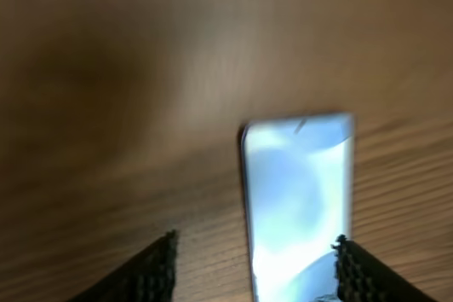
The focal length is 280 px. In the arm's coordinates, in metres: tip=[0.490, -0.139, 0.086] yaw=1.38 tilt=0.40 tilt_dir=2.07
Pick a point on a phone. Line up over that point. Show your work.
Phone: pixel (297, 196)
Where the gripper would land: (215, 180)
Error right in the picture ≈ 0.055 m
Error up in the picture ≈ -0.014 m
Picture right, in the arm's axes = (cos(yaw), sin(yaw)) = (cos(1.38), sin(1.38)) = (0.190, 0.982)
Picture up, in the arm's axes = (-sin(yaw), cos(yaw)) = (-0.982, 0.190)
Move = error right * picture right + error up * picture up = 0.055 * (0.190, 0.982) + (-0.014) * (-0.982, 0.190) = (0.024, 0.051) m
Goal = tip + move = (0.490, -0.139) + (0.024, 0.051) = (0.514, -0.088) m
Length of the move = sqrt(0.024^2 + 0.051^2) = 0.056 m
Already lined up (within 0.02 m)? 0.056 >= 0.02, so no
